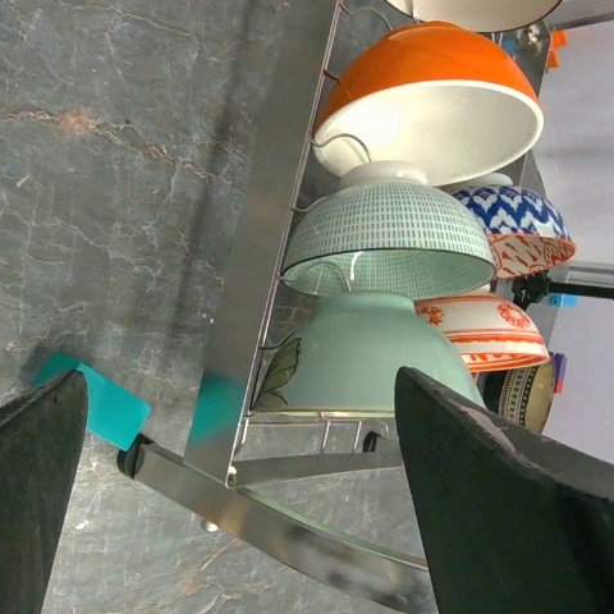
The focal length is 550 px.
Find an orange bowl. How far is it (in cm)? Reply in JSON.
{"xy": [430, 115], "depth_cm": 31.1}
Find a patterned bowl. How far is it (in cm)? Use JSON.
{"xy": [532, 242], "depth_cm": 34.6}
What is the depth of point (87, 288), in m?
0.268
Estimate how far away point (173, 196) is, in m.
0.296
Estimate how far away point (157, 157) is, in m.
0.286
